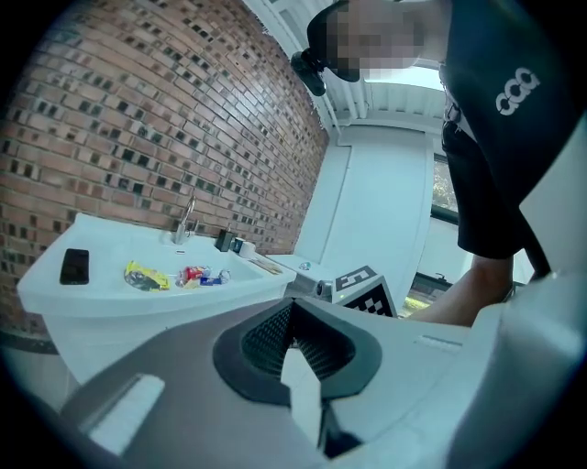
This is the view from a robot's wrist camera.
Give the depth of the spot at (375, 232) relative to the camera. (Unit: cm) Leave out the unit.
116.2
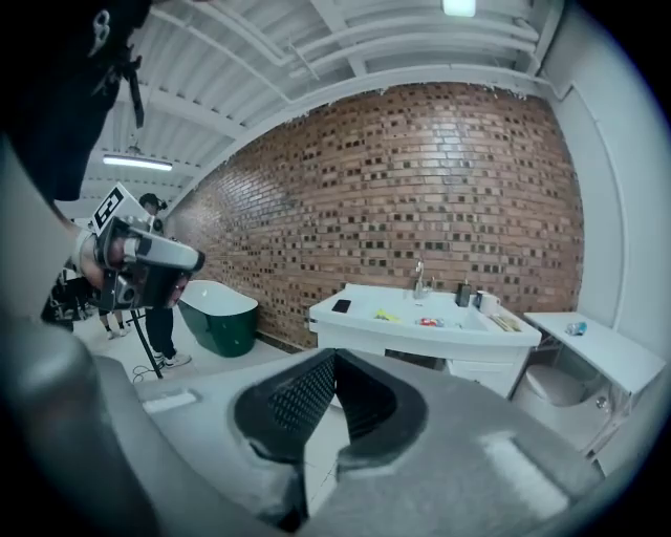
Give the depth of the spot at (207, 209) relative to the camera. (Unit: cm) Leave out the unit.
184.3
